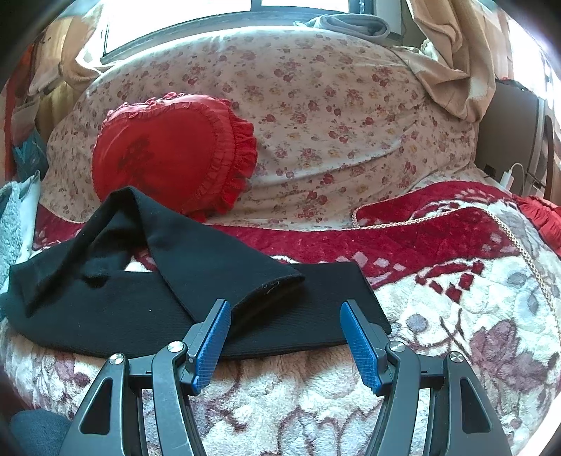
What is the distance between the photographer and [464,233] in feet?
0.834

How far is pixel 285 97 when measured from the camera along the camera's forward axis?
1.478 ft

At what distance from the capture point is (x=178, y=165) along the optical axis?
1.187ft

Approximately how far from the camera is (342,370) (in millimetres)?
162

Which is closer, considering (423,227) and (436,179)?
(423,227)

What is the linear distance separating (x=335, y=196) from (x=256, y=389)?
42.3cm

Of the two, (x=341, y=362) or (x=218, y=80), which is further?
(x=218, y=80)

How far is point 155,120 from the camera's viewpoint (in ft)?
1.067

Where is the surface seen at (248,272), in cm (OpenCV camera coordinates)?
(-3.5, 2.5, 22.2)

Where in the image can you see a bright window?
[175, 21]

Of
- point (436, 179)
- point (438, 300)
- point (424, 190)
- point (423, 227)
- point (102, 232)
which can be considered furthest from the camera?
point (436, 179)

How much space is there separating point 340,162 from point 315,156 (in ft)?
0.198

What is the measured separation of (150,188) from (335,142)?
42.6cm

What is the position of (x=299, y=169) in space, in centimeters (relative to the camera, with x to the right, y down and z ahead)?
(3.8, -17.6, 45.9)

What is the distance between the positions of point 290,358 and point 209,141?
382 millimetres

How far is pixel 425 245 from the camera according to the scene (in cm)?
29.4

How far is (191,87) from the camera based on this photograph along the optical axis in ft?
1.378

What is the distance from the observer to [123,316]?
175 mm
